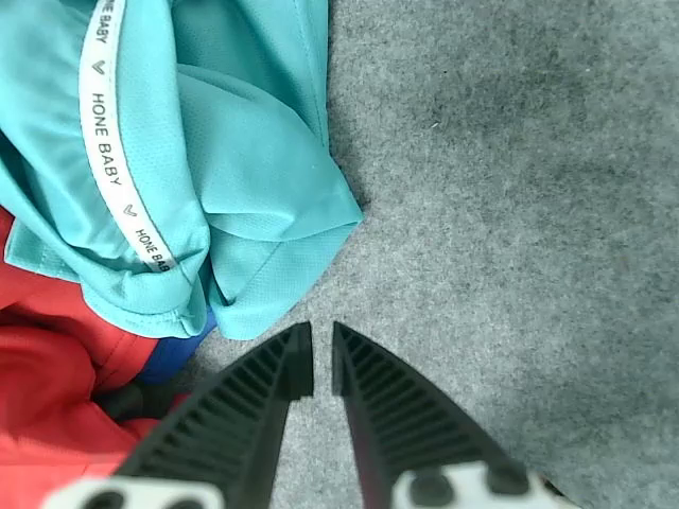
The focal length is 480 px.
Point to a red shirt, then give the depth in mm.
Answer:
(54, 393), 193 mm

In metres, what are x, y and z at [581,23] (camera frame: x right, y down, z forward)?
(0.108, -0.103, 0.212)

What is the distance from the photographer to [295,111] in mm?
196

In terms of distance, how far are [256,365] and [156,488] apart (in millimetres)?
39

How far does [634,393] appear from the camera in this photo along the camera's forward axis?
0.784 feet

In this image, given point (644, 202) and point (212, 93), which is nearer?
point (212, 93)

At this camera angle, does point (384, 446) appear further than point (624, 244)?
No

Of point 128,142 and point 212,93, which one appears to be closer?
point 128,142

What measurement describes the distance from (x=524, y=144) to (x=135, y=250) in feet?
0.575

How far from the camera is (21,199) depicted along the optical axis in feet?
0.491

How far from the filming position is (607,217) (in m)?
0.226

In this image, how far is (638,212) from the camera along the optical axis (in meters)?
0.224

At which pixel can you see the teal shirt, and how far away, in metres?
(245,180), 0.175 metres

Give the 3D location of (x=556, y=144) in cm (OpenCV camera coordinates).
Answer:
(10.1, -5.1, 22.3)

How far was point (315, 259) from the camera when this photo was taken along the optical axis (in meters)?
0.218

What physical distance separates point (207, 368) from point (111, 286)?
104mm

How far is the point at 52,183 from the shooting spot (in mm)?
143

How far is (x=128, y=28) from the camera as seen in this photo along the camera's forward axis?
15.3 cm

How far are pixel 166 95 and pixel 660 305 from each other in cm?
23.5
